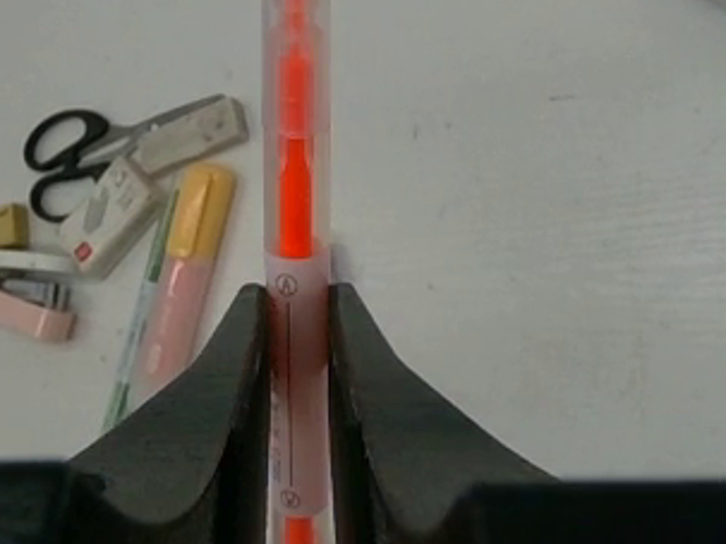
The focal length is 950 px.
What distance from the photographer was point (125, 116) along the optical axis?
46.7cm

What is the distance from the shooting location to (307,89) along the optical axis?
130 mm

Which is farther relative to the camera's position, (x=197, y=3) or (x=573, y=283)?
(x=197, y=3)

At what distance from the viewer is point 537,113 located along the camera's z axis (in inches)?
15.28

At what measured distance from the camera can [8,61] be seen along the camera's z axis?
0.50 m

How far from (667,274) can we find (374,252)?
0.12 m

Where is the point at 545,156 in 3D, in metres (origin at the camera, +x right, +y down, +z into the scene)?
(0.073, -0.047, 0.384)

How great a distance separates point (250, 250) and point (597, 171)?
0.514ft

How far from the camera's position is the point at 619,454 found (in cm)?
36.0

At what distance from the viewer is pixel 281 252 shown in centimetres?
13.5

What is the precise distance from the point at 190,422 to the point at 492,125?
32.1 cm

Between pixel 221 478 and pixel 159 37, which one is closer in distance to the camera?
pixel 221 478

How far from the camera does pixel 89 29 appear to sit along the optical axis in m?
0.48

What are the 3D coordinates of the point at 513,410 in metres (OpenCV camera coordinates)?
(0.058, 0.053, 0.376)

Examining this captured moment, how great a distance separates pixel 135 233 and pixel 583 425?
0.22 m

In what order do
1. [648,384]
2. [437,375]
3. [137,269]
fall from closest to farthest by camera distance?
[648,384] < [437,375] < [137,269]

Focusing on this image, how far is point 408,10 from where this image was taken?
0.42 metres

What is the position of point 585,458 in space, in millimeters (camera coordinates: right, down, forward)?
(82, 69, 364)

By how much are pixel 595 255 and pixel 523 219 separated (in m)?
0.03

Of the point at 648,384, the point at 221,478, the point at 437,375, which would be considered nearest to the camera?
the point at 221,478

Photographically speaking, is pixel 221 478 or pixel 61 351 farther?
pixel 61 351

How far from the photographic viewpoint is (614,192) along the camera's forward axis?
0.37m

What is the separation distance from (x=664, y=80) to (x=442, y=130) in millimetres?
92
